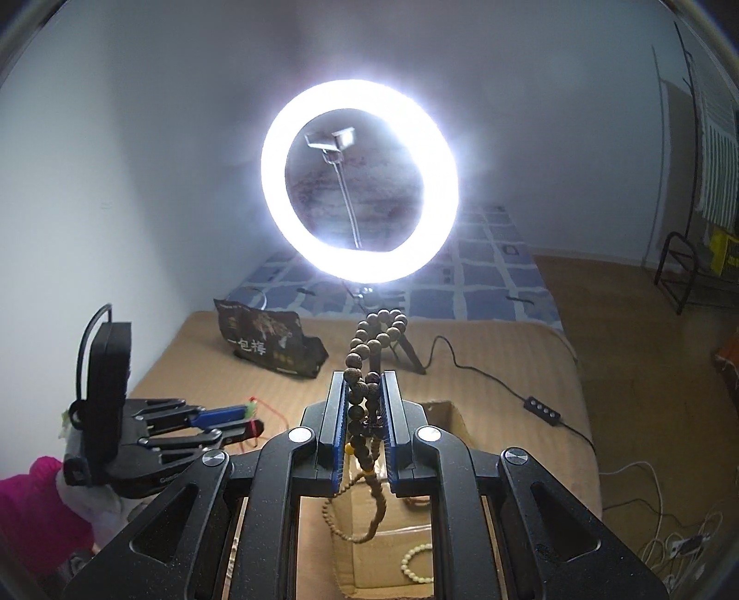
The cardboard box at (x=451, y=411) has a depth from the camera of 37.1 centimeters.
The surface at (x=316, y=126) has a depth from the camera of 27.5 centimeters.
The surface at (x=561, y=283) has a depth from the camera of 121.1 centimeters.
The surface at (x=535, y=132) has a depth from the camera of 106.5 centimeters.
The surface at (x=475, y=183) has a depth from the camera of 134.1 centimeters.
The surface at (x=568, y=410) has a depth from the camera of 36.6 centimeters.
